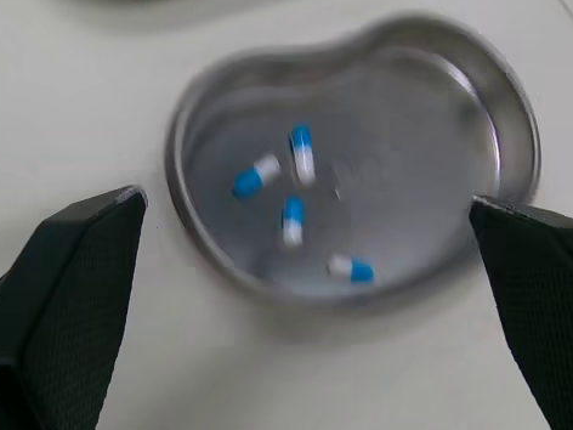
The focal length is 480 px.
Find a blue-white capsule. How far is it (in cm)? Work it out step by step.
Position in the image: (347, 267)
Opposite edges: (329, 262), (375, 277)
Size in pixels = sqrt((375 - 329)^2 + (277 - 262)^2) = 48 px
Actual size: about 2.0 cm
Distance = focal length * actual size / size in pixels = 480 * 2.0 / 48 = 20.0 cm
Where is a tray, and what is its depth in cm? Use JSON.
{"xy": [420, 118], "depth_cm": 23.3}
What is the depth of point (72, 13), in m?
0.20
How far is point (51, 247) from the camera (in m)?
0.07
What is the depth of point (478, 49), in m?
0.23
